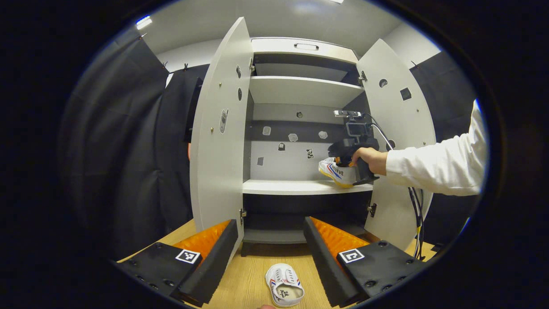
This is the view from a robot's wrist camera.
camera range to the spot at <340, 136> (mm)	697
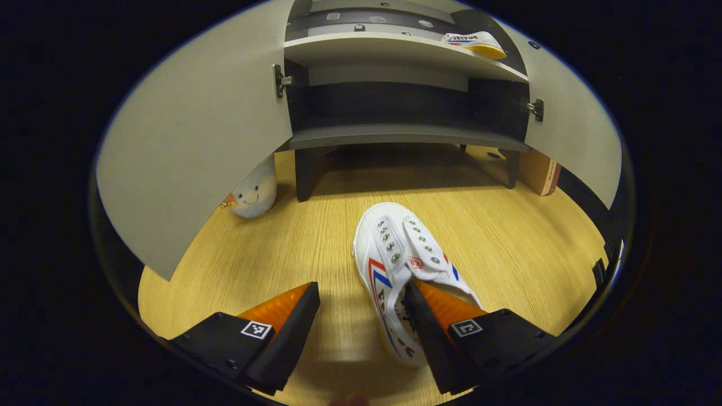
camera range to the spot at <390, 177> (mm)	352
